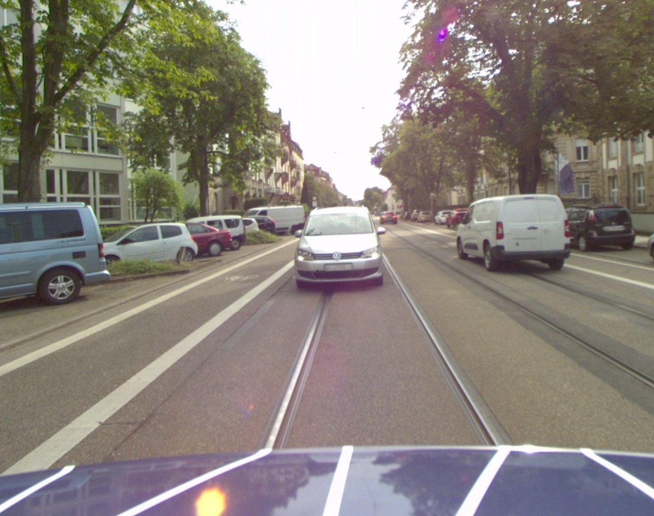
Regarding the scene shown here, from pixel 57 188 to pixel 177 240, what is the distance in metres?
12.1

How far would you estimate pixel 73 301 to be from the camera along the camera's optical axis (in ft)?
30.4

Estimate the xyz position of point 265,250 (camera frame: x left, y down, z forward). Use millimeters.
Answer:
(2846, -408, 22232)

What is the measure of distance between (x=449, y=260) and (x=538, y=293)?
6.22 meters

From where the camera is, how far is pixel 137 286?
11.9 m

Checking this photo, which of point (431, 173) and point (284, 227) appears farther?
point (431, 173)

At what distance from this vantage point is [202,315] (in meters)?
8.29

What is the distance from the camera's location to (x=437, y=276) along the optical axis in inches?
447

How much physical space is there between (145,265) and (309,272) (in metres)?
6.15

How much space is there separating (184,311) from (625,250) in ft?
48.7

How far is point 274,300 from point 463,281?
14.0ft

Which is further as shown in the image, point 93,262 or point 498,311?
point 93,262

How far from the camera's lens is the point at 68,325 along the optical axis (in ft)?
26.0

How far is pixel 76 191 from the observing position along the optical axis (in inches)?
1126

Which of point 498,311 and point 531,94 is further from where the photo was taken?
point 531,94

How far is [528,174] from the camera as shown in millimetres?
22506

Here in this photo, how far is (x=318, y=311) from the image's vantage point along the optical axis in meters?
7.99

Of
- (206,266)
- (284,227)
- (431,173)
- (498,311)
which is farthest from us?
(431,173)

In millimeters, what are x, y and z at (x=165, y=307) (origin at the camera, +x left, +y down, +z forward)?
(3040, 910, 9167)

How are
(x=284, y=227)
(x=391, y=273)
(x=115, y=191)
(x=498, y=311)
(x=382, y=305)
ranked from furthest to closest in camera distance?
1. (x=284, y=227)
2. (x=115, y=191)
3. (x=391, y=273)
4. (x=382, y=305)
5. (x=498, y=311)

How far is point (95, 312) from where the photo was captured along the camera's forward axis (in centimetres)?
894

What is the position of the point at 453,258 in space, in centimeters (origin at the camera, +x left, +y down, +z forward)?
(-423, -1, 1530)

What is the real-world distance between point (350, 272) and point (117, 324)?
160 inches
